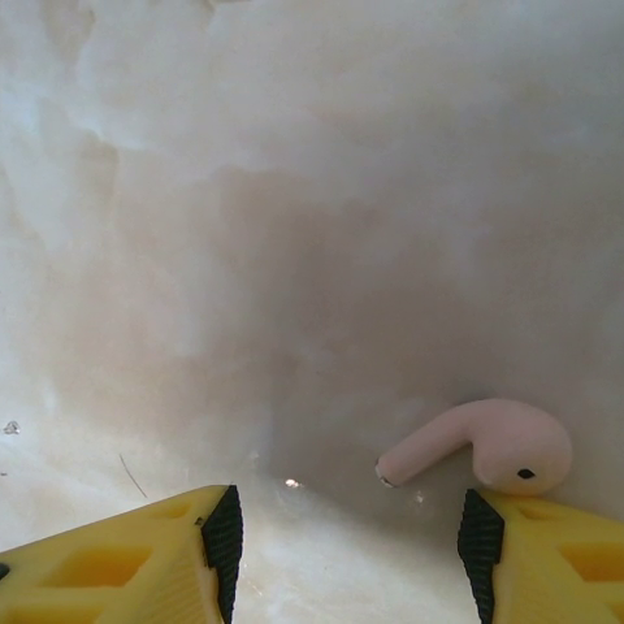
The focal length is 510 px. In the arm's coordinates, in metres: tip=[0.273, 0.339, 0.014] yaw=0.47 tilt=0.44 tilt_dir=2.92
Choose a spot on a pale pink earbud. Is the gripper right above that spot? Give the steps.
Pale pink earbud: at (523, 449)
Going straight down, the gripper lands at: (366, 496)
Gap right in the image ≈ 0.028 m
Gap up in the image ≈ 0.015 m
Image right, in the arm's axes = (cos(yaw), sin(yaw)) = (cos(0.47), sin(0.47)) = (0.892, 0.453)
Image up, in the arm's axes = (-sin(yaw), cos(yaw)) = (-0.453, 0.892)
Move = gap right × image right + gap up × image up = 0.028 × (0.892, 0.453) + 0.015 × (-0.453, 0.892) = (0.018, 0.026) m
New position = tip + move = (0.273, 0.339) + (0.018, 0.026) = (0.291, 0.365) m
Length of the move = √(0.018² + 0.026²) = 0.032 m
Lined up (within 0.02 m)? 0.032 ≥ 0.02, so no
